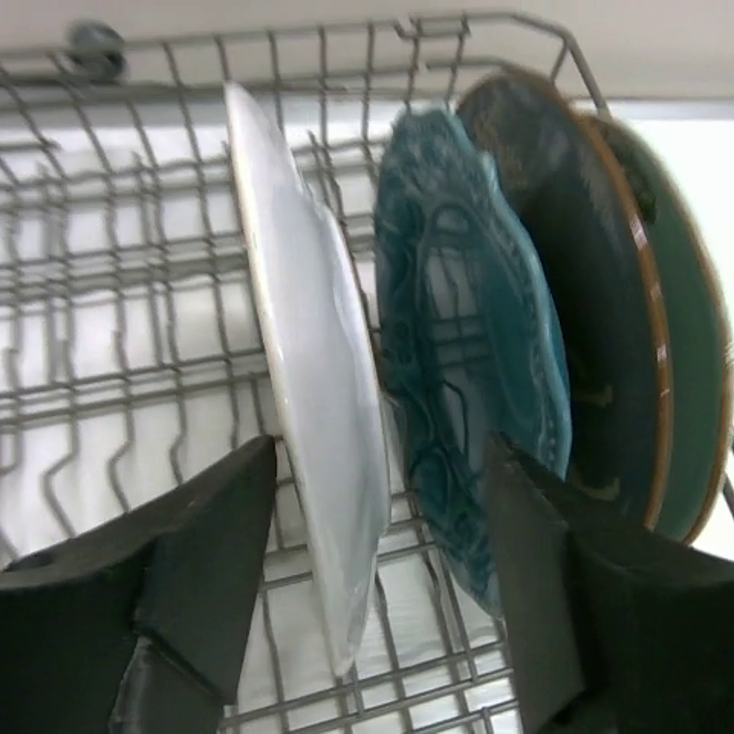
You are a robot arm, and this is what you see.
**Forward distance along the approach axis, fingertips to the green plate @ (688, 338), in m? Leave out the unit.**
0.037

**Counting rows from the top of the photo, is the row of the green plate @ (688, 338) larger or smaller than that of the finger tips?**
smaller

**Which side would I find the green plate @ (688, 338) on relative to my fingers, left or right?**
right

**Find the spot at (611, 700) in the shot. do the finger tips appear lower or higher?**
higher

